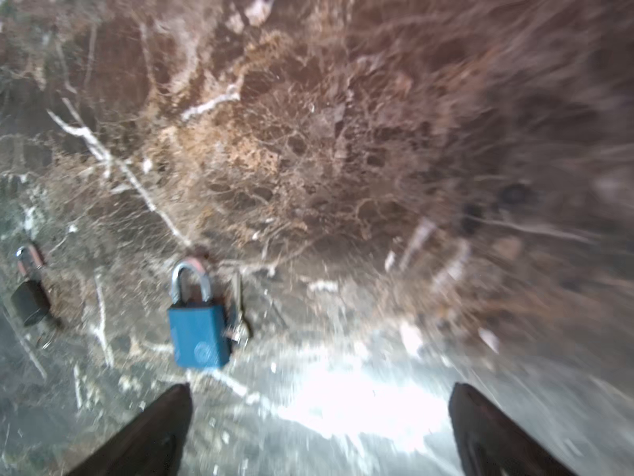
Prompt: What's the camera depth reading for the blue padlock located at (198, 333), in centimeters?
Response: 15.4 cm.

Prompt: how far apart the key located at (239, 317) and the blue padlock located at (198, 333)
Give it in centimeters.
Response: 2.5 cm.

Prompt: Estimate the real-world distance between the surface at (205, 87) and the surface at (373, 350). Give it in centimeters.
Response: 15.9 cm.

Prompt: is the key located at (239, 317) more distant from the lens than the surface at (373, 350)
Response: Yes.

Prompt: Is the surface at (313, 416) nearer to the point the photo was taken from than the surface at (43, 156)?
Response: Yes.

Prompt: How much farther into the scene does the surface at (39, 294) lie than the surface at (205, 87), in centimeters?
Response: 8.5 cm.

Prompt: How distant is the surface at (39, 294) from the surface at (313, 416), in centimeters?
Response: 26.5 cm.

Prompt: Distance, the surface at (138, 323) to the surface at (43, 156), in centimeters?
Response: 15.2 cm.

